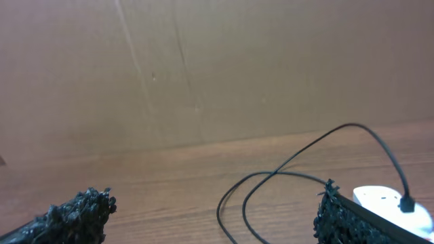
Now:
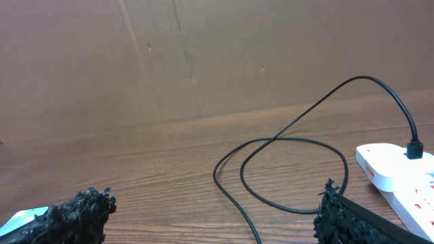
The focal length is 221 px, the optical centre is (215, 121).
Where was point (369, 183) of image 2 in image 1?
hidden
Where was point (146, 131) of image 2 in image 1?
[150, 157]
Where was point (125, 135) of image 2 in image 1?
[128, 161]
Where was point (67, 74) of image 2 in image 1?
[73, 100]
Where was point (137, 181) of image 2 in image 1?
[142, 215]
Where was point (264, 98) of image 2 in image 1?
[264, 127]
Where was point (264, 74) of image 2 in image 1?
[264, 105]
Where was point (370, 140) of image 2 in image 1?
[367, 179]
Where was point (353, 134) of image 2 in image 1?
[350, 171]
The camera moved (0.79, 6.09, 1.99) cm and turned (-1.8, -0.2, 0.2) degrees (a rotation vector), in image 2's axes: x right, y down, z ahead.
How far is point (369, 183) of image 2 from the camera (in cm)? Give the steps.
In image 1: hidden, so can't triangulate
Depth: about 31.1 cm
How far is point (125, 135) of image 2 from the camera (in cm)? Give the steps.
In image 1: (128, 161)
Lens distortion: small
Without the rotation = (128, 161) rotated by (1.8, 0.2, -0.2) degrees = (129, 154)
Shift in y = 154 - 135 = 19 px
Pixels from centre = 154 - 121 = 33 px
Depth = (focal length * move down - pixels from centre * move ahead) / shift = (221 * 6.09 - 33 * 1.99) / 19 = (1345.89 - 65.67) / 19 = 1280.22 / 19 = 67.4 cm
